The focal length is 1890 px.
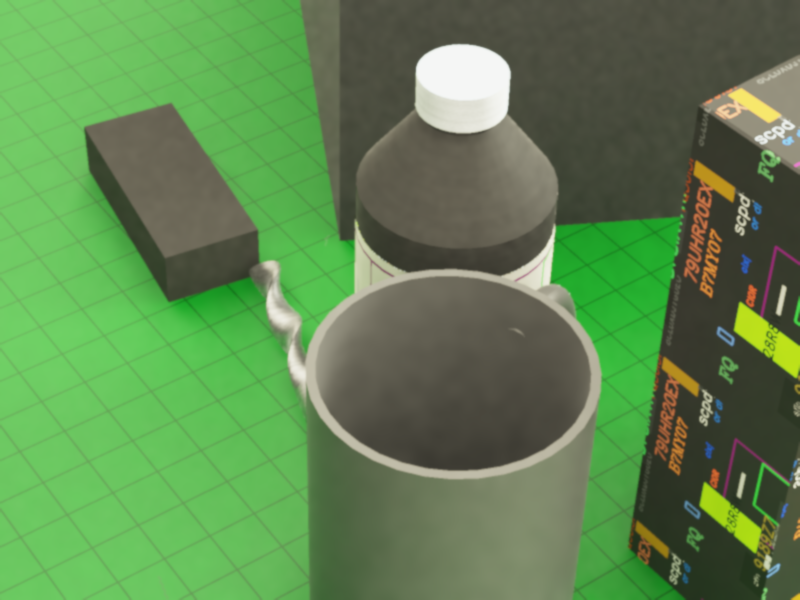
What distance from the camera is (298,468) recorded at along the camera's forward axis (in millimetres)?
683

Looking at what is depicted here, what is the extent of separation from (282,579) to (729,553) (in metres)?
0.152

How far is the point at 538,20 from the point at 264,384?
0.172 meters

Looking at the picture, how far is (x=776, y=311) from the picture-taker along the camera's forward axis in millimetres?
539

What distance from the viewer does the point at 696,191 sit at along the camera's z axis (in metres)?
0.545

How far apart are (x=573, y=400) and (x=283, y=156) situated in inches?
10.26

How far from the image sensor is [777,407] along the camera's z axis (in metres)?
0.557

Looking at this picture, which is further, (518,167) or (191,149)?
(191,149)

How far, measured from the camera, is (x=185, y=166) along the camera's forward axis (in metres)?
0.772

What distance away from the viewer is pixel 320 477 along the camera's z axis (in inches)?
22.47

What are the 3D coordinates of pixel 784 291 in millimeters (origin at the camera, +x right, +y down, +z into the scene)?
(108, -2, 532)

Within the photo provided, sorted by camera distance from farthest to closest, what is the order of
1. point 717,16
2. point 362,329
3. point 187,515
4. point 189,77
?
point 189,77 → point 717,16 → point 187,515 → point 362,329

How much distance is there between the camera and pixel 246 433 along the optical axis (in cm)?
69.6

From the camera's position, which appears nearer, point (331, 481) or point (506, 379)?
point (331, 481)

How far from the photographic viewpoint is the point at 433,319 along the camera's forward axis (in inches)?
24.06

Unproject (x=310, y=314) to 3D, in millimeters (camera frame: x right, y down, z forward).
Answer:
(-35, 6, 743)

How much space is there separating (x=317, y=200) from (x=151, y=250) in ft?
0.271
